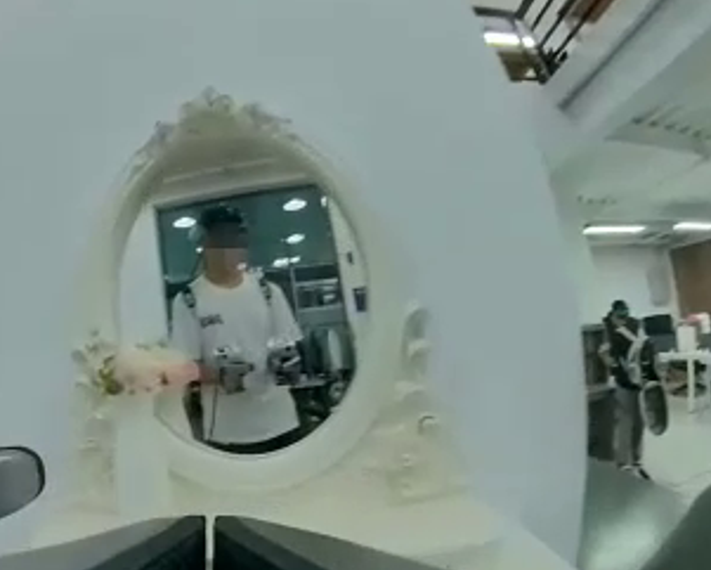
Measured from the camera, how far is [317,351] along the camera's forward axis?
612 mm

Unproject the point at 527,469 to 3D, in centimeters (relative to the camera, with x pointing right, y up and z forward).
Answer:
(32.2, -30.2, 59.9)

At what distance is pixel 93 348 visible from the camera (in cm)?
39.9

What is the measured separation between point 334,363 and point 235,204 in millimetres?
336

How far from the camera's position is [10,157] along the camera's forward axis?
0.546 metres

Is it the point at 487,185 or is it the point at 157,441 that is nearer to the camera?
the point at 157,441

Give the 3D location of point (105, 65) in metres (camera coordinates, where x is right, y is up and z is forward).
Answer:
(-0.488, 0.514, 0.608)

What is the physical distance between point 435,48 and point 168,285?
0.725m

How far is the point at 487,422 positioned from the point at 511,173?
1.446 ft

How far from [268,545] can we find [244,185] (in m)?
0.638

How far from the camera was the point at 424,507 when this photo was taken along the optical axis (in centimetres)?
54.3

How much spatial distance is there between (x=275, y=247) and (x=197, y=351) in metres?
0.235

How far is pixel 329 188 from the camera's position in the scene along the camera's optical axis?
62.1 centimetres

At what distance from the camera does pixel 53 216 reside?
53.4cm

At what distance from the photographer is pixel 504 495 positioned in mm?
583

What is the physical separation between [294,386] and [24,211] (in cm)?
66.4

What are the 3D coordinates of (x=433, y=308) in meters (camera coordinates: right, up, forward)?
(0.126, -0.036, 0.610)

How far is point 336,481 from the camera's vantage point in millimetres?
537

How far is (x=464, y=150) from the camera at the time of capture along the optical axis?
0.687 meters

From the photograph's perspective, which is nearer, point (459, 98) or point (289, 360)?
point (289, 360)
